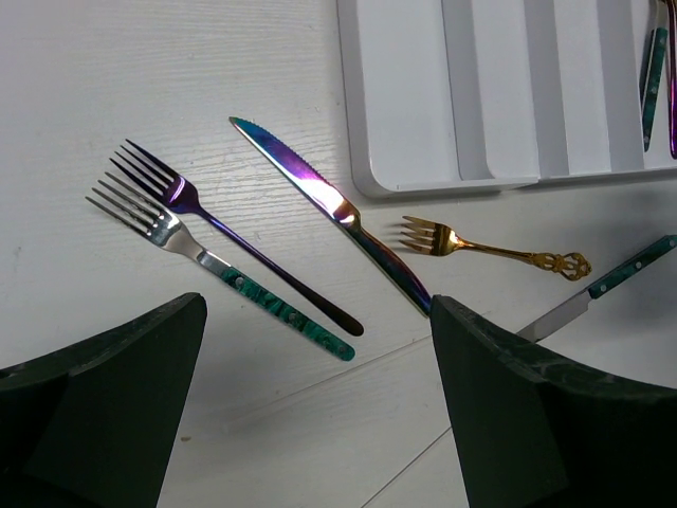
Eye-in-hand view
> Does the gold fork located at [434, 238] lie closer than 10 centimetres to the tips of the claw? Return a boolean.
False
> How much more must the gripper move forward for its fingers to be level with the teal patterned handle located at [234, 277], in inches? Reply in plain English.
For the fingertips to be even with the teal patterned handle located at [234, 277], the arm must advance 3.6 inches.
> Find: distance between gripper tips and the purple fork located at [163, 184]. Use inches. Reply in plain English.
The purple fork located at [163, 184] lies roughly 7.4 inches from the fingertips.
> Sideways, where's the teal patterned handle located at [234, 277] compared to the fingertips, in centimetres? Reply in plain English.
To line the gripper up with the teal patterned handle located at [234, 277], it needs to move 6.3 centimetres to the left.
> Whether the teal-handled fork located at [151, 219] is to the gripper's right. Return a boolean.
False
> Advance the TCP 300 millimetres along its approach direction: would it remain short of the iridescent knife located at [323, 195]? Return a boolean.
False
